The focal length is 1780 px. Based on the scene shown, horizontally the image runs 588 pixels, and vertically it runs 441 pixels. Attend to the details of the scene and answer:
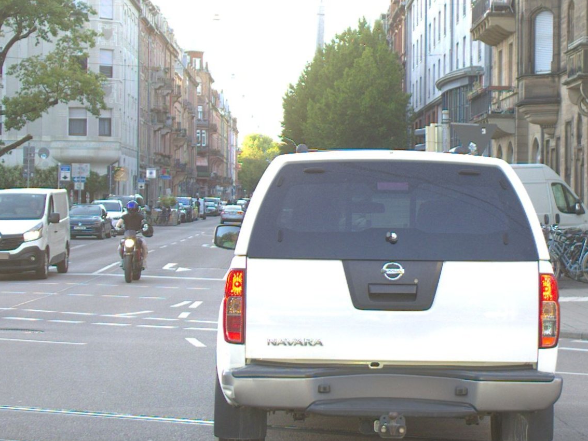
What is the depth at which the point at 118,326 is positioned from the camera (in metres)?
23.5

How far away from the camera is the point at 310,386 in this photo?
871 centimetres

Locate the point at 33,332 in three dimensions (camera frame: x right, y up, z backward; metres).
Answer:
(-3.23, -1.38, -22.11)

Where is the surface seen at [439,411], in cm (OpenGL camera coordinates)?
(72, -94, -878)

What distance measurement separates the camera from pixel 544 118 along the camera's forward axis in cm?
5745

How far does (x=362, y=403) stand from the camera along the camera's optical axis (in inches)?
346

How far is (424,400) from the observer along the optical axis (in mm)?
8747

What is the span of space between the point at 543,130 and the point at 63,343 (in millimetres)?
45196

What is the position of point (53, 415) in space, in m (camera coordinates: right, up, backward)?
(-1.73, -1.39, -12.82)

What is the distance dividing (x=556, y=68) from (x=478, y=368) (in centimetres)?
4899

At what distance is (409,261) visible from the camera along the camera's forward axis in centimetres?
879

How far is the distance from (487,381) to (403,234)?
835 millimetres

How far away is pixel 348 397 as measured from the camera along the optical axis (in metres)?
8.73

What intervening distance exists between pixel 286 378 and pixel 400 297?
692 millimetres

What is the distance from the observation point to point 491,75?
3139 inches

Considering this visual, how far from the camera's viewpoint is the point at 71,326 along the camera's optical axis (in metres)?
23.3

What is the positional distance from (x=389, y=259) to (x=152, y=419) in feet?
14.0

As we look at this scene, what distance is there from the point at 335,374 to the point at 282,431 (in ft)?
3.68
